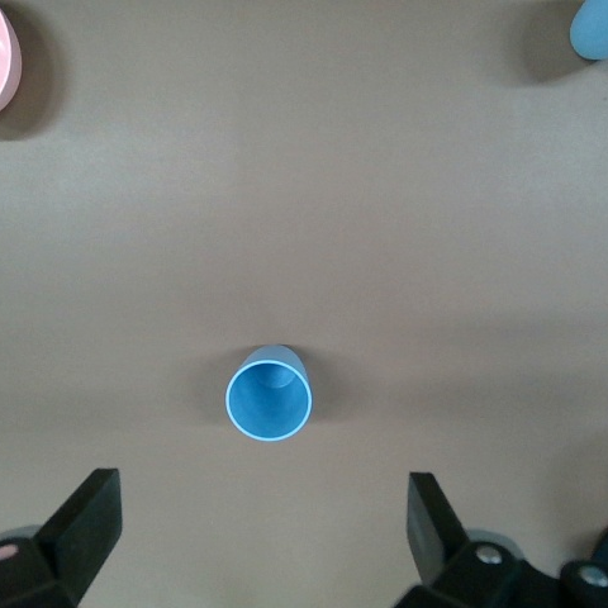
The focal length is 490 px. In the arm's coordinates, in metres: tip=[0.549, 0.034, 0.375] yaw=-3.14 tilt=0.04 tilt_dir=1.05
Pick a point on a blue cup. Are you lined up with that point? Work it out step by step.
Blue cup: pixel (267, 398)
Spot straight below the gripper: (293, 309)
Offset right in the image: about -0.028 m
Offset up in the image: about -0.093 m
Image right, in the arm's axes = (cos(yaw), sin(yaw)) = (cos(-3.14), sin(-3.14)) = (-1.000, -0.002)
Image up, in the arm's axes = (-sin(yaw), cos(yaw)) = (0.002, -1.000)
Move = offset right * image right + offset up * image up = -0.028 * (-1.000, -0.002) + (-0.093) * (0.002, -1.000) = (0.028, 0.093) m
Target = tip + move = (0.549, 0.034) + (0.028, 0.093) = (0.577, 0.127) m
Distance to move = sqrt(0.028^2 + 0.093^2) = 0.097 m
Lined up (within 0.02 m)? 0.097 >= 0.02, so no
